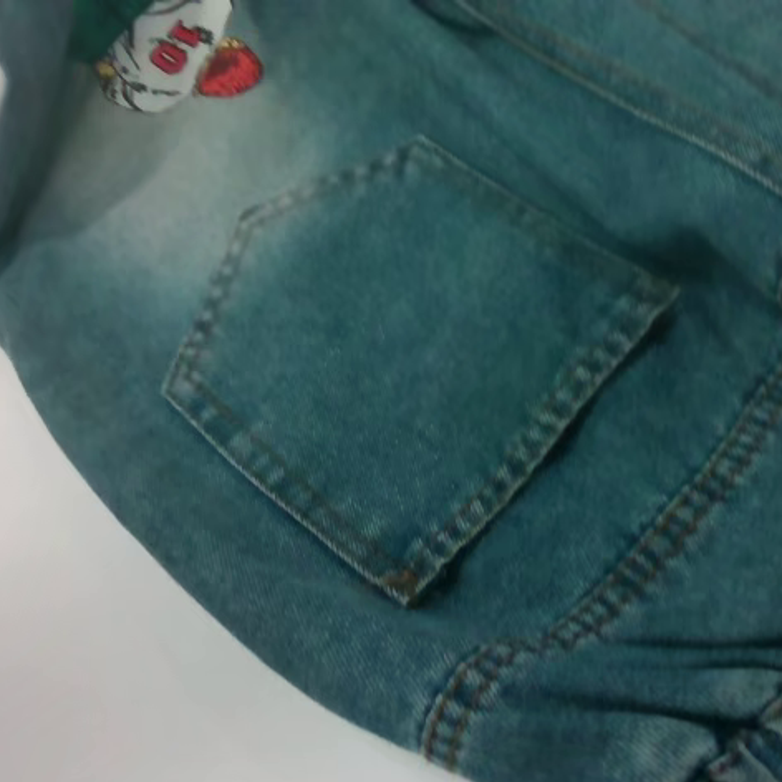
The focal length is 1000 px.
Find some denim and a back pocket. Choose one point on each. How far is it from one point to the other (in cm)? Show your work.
Denim: pixel (547, 363), depth ≈ 28.5 cm
Back pocket: pixel (403, 335), depth ≈ 30.1 cm
Gap across the image ≈ 4.4 cm
Depth gap = 30.1 - 28.5 = 1.6 cm
Total distance = sqrt(gap across the image^2 + depth gap^2) = sqrt(4.4^2 + 1.6^2) = 4.7 cm
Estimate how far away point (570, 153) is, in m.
0.304
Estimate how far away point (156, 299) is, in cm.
33.6
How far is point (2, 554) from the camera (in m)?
0.306
